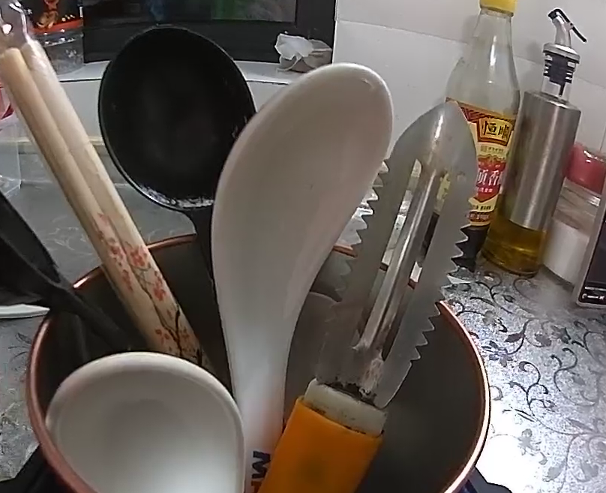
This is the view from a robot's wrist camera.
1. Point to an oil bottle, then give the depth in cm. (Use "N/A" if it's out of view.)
(487, 127), 36.0cm
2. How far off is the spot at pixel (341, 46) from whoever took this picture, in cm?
Its depth is about 41.8cm.
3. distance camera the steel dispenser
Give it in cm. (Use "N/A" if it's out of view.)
That's 37.6cm.
